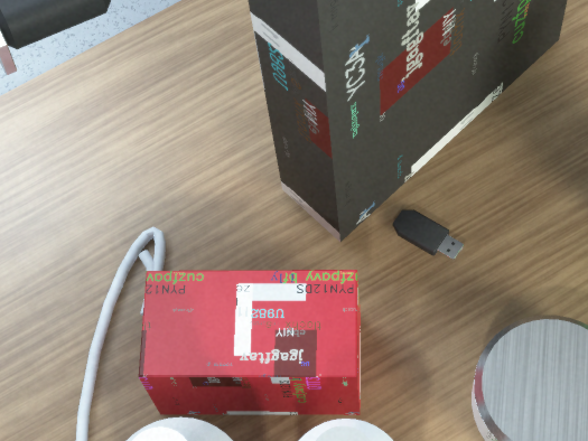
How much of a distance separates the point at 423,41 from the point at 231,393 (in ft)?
0.71

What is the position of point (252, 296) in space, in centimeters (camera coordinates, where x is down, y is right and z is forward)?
(4.1, -2.2, 70.8)

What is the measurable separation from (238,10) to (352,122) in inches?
8.71

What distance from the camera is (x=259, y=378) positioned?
2.272 feet

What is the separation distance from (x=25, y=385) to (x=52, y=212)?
0.11 metres

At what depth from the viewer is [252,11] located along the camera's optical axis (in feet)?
2.07

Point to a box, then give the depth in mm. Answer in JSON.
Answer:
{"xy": [252, 341], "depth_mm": 697}

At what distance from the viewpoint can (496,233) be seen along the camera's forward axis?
0.79m

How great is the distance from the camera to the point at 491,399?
714 millimetres

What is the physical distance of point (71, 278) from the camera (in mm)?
800

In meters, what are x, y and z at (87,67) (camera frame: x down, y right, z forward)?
(-0.100, -0.135, 0.861)

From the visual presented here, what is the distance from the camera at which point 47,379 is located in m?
0.77

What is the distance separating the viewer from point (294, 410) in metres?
0.74

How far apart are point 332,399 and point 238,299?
77 mm

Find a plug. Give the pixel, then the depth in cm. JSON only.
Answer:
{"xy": [427, 234], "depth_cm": 78.7}

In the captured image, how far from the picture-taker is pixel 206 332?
0.70m

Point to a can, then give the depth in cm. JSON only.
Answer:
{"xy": [550, 395], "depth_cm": 71.3}
